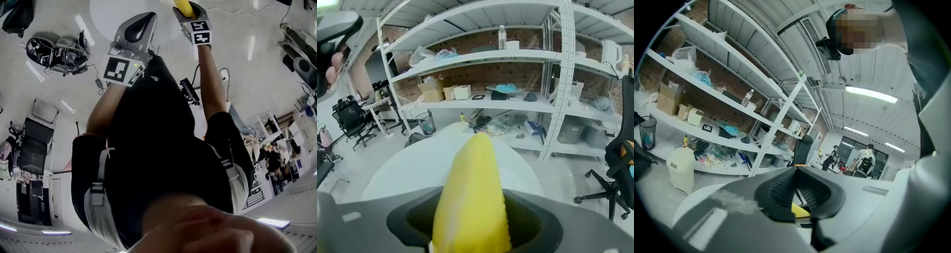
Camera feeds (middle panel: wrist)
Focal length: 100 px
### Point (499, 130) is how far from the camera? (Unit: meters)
Depth: 1.159 meters.

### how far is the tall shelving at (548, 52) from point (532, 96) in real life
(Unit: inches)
Approximately 15.1 inches.

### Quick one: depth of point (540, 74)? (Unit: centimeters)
Roughly 113.1 centimeters.

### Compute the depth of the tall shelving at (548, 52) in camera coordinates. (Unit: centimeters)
About 56.5 centimeters.

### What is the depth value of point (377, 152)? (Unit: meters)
About 1.431 meters.

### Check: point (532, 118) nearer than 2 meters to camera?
Yes

